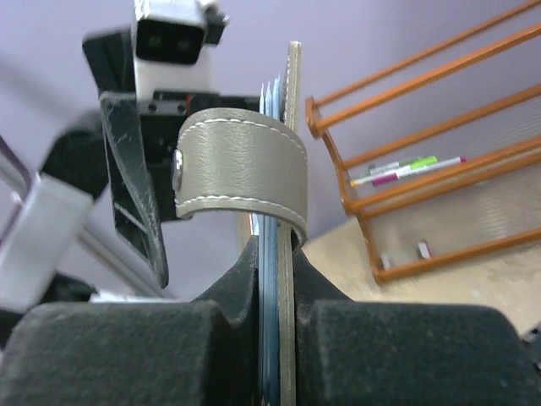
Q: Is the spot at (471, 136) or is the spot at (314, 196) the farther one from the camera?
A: The spot at (314, 196)
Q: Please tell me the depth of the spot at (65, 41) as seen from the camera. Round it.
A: 52 centimeters
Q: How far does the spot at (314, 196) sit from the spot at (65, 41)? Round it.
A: 54 centimeters
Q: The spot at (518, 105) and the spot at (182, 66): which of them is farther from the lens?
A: The spot at (518, 105)
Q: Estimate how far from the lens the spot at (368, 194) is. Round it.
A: 55 centimeters
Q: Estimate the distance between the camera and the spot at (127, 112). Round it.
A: 20 centimeters
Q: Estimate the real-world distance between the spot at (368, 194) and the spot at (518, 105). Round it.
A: 30 centimeters
